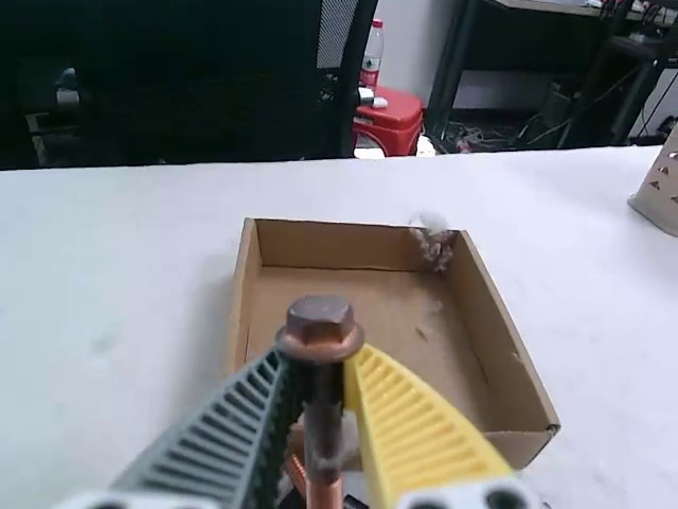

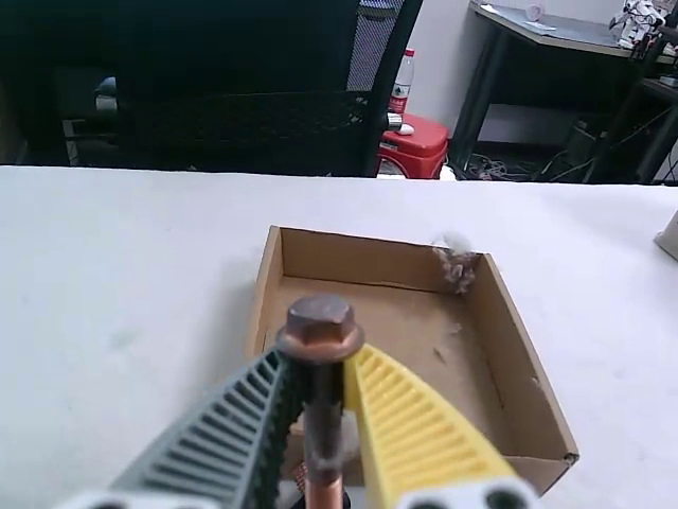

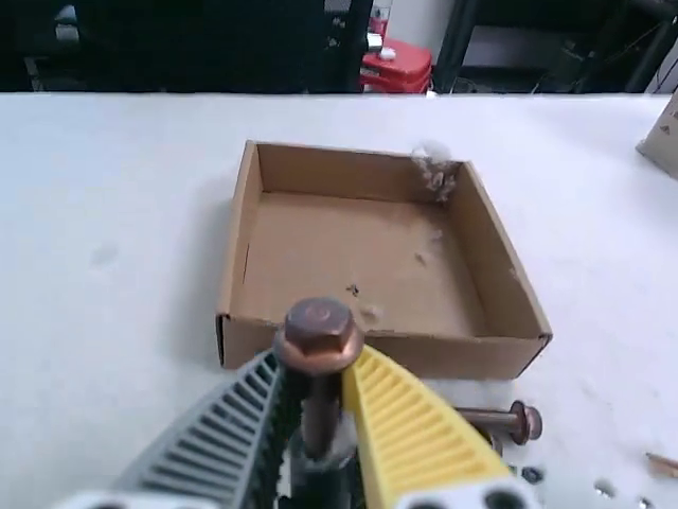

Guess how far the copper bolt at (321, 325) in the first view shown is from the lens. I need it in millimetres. It's roughly 107 mm from the lens.
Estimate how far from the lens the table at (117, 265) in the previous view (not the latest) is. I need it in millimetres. Approximately 308 mm.
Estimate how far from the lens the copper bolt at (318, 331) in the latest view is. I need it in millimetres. It's about 106 mm away.
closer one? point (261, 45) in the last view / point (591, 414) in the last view Point (591, 414) in the last view.
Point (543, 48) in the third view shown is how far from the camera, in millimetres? Approximately 1933 mm.
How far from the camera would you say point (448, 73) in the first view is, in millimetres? I'd say 2019 mm.
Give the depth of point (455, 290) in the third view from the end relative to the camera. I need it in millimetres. Somewhere near 358 mm.
